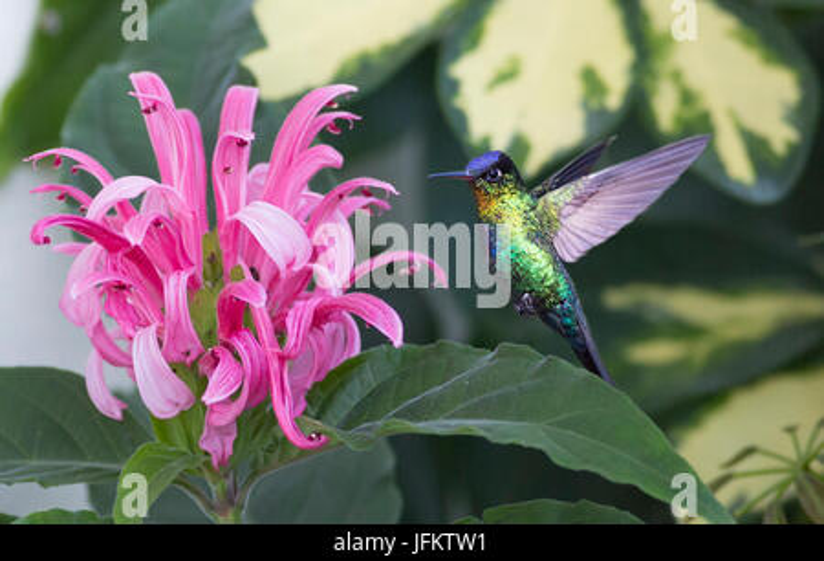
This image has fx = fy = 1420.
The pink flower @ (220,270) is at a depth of 0.52 m.
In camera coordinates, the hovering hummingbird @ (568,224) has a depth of 0.54 m.
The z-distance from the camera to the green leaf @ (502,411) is 0.49 m.
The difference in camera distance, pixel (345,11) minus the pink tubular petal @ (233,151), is 0.17 m.
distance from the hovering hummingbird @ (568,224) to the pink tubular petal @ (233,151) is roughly 0.13 m
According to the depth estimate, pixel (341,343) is 0.54 m from the camera.
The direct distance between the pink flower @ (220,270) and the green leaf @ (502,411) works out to 0.11 m.
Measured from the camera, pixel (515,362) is 0.50 m away.
